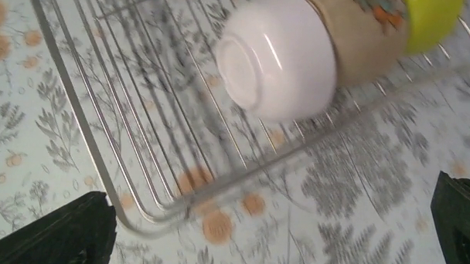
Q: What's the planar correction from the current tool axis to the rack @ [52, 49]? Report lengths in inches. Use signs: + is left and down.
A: [+9.1, +1.5]
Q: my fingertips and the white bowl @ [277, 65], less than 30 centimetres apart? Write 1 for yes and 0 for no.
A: 1
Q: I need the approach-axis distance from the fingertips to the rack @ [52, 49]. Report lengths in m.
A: 0.253
